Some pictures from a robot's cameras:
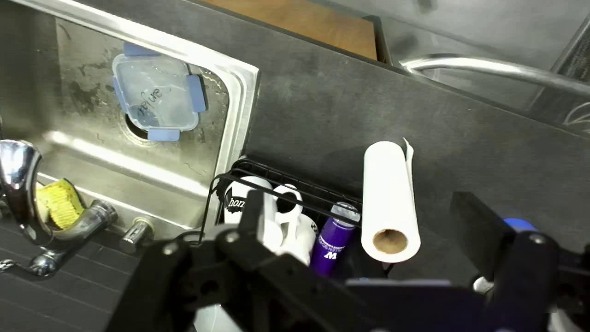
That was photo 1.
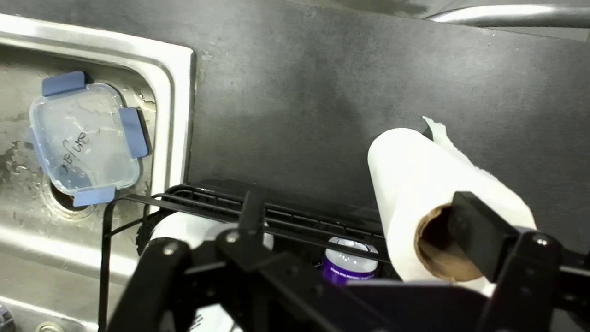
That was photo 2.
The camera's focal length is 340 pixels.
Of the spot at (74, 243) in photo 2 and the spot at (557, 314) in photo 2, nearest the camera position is the spot at (557, 314) in photo 2.
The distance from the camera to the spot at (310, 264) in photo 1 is 0.59 m.
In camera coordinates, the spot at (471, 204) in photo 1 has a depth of 0.14 m.
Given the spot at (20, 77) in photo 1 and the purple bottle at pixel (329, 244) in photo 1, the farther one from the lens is the spot at (20, 77) in photo 1.
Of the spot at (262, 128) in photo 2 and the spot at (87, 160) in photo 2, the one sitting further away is the spot at (87, 160) in photo 2.
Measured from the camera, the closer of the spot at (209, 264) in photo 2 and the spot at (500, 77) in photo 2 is the spot at (209, 264) in photo 2.
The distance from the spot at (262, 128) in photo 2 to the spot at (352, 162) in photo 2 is 0.11 m.
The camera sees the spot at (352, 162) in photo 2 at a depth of 0.37 m.
